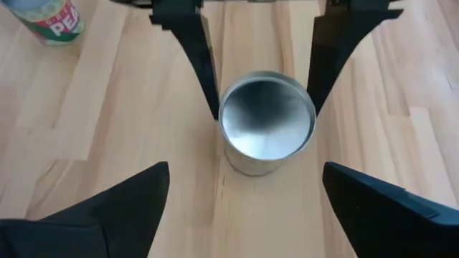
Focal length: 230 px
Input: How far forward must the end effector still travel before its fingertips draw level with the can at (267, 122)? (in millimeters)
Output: Still 59 millimeters.
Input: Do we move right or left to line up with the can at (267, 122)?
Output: Hmm, right.
